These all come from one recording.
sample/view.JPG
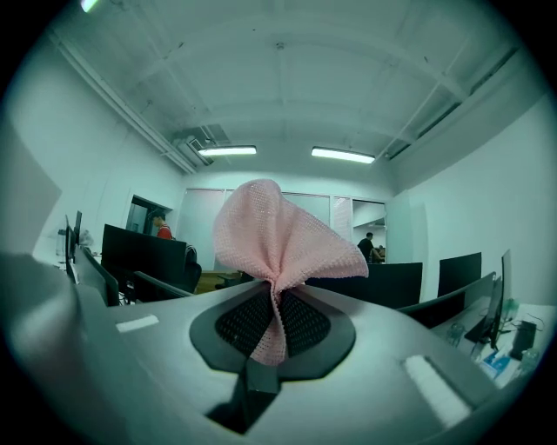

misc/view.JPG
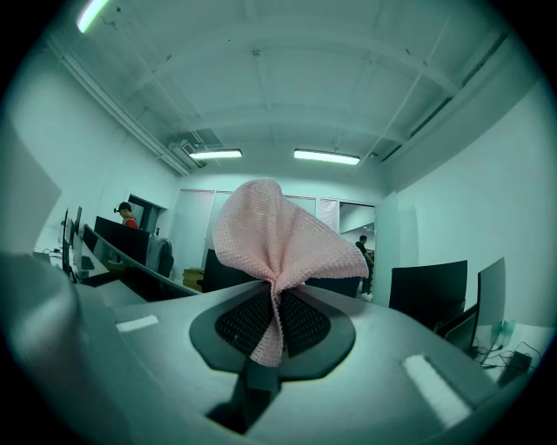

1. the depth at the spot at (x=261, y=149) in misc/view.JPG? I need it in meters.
3.10 metres.
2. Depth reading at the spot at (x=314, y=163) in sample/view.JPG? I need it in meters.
2.87 metres.
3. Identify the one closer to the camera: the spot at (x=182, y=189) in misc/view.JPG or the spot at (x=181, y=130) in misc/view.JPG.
The spot at (x=181, y=130) in misc/view.JPG.
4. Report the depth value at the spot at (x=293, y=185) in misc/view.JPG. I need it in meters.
2.84 metres.
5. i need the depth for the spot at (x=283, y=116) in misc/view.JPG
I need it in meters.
2.04 metres.
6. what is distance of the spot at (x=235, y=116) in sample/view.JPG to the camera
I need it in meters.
2.04 metres.
